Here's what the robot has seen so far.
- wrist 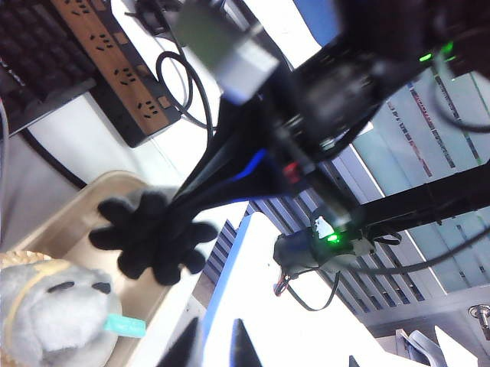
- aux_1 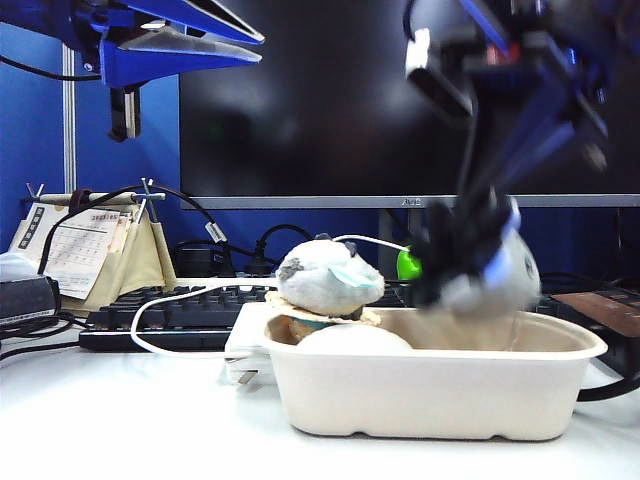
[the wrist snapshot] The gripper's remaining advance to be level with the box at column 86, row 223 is 19.0 centimeters.
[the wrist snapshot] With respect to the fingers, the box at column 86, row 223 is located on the left.
